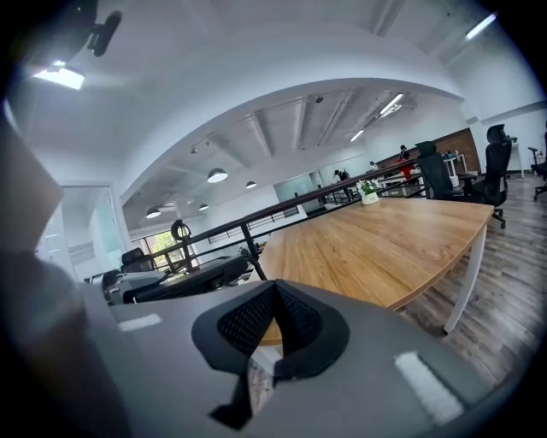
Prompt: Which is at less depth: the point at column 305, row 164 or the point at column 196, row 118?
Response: point at column 196, row 118

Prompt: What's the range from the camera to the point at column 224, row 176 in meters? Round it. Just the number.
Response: 2.9

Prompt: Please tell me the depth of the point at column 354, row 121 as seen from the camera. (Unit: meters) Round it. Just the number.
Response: 3.8

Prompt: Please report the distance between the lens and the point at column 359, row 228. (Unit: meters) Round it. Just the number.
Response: 0.5

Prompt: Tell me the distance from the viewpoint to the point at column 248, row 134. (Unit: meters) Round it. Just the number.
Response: 3.8

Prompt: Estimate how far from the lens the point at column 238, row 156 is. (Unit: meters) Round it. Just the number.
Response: 4.9

